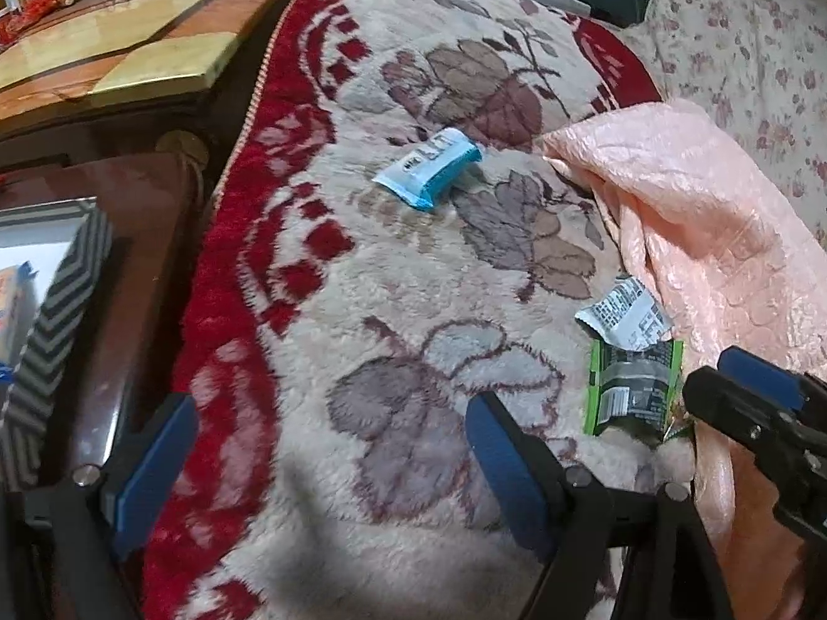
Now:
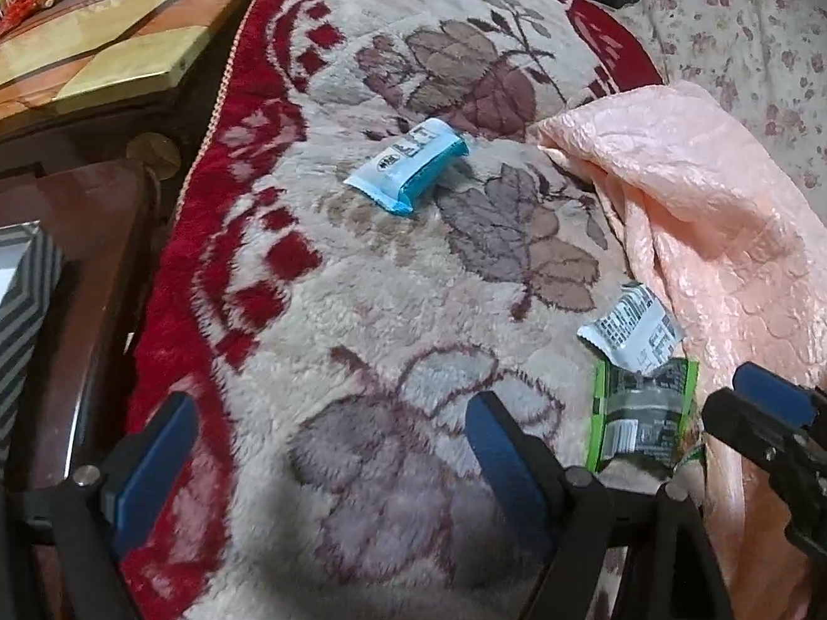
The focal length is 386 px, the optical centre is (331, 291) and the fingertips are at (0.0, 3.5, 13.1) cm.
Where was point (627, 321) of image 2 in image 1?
[619, 307]
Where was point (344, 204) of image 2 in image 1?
[372, 199]
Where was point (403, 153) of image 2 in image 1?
[425, 157]
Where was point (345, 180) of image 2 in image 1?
[373, 178]
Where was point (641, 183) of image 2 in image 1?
[635, 189]
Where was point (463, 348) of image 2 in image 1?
[477, 322]
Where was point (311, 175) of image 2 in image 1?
[343, 173]
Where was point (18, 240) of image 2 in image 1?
[71, 214]
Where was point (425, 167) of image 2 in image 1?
[444, 170]
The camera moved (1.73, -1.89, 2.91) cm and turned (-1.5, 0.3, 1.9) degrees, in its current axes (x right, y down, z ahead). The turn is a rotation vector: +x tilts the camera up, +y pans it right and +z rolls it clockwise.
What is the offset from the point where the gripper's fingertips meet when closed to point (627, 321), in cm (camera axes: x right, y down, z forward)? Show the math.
Same point in image 1: (619, 307)
Lens distortion: too large to triangulate
Depth by eye ≈ 17.6 cm
Right of the camera ≈ 17.4 cm
Down from the camera ≈ 1.8 cm
Offset = (right, down, depth) - fingertips = (17.4, 1.8, 17.6) - (0.0, 3.5, 13.1) = (17.4, -1.7, 4.5) cm
Would the fingertips close on that exact spot? no
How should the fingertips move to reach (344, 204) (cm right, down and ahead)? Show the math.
Same point in image 1: (372, 199)
Lens distortion: small
With the camera's turn undone = (372, 199) rotated by (1.5, -0.3, -1.9) degrees = (367, 187)
Disparity in x = 367 - 344 = 23 px
Pixels from centre = 367 - 331 = 36 px
Depth = (focal length · move right - pixels from centre · move ahead) / disparity = (386 · 1.73 - 36 · 2.91) / 23 = (667.78 - 104.76) / 23 = 563.02 / 23 = 24.5 cm
Right of the camera ≈ 0.9 cm
Down from the camera ≈ -5.7 cm
Offset = (right, down, depth) - fingertips = (0.9, -5.7, 24.5) - (0.0, 3.5, 13.1) = (0.9, -9.2, 11.4) cm
Would the fingertips close on that exact spot? no
